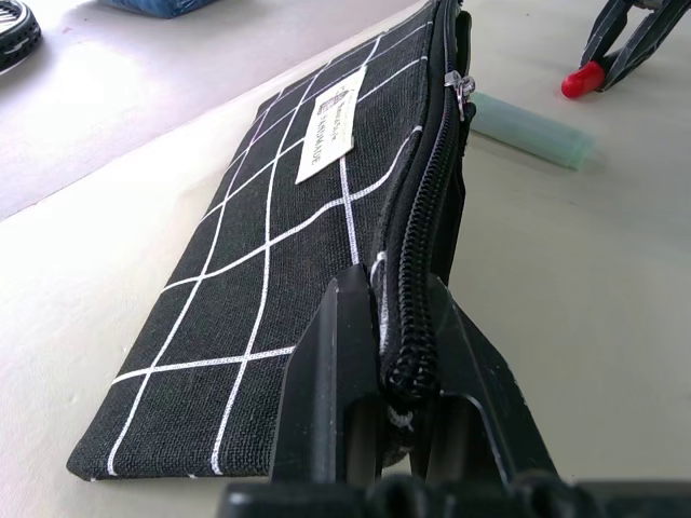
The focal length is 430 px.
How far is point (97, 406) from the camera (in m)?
0.15
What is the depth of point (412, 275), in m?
0.07
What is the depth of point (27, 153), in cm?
25.0
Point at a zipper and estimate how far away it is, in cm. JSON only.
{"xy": [411, 380], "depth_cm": 6.3}
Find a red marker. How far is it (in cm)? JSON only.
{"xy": [584, 81], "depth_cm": 27.6}
